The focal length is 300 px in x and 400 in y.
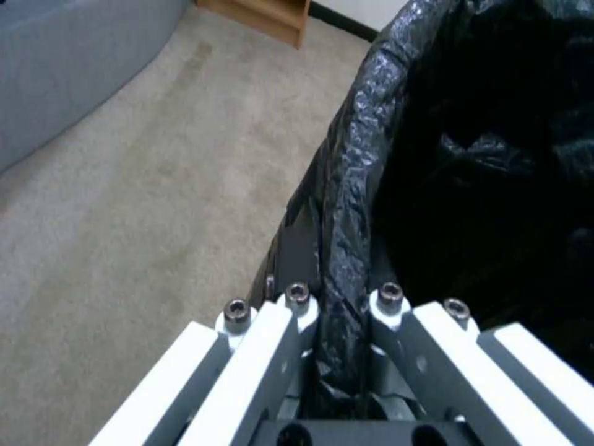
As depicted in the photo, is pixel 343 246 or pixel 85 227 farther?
pixel 85 227

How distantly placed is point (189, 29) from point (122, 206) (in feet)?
2.059

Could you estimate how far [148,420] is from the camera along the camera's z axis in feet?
0.203

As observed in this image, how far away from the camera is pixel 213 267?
1.798 feet

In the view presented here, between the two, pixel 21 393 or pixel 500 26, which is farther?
pixel 21 393

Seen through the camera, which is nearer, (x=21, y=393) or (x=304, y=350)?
(x=304, y=350)

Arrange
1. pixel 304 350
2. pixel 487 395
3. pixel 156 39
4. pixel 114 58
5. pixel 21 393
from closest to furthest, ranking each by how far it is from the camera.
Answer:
pixel 487 395
pixel 304 350
pixel 21 393
pixel 114 58
pixel 156 39

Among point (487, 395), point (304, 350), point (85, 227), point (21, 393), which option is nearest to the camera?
point (487, 395)

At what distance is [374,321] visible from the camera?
0.311 ft

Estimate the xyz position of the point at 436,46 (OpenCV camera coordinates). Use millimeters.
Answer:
(63, -60, 137)

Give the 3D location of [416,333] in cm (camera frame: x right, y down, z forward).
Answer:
(3.2, 2.3, 8.2)

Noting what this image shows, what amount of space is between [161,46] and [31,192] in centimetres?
49.1

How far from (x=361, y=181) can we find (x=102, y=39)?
73.8 cm

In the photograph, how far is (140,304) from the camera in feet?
1.551

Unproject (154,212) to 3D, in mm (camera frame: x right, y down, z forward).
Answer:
(-274, -13, 572)

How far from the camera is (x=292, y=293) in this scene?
9.8 cm

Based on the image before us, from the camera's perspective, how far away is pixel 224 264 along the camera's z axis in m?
0.559

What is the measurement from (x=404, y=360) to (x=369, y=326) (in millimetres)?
13

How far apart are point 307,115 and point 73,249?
0.648m

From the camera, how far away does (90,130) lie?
0.632 meters

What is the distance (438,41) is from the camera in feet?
0.446

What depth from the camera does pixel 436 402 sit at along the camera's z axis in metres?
0.076

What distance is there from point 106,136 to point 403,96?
69.2cm
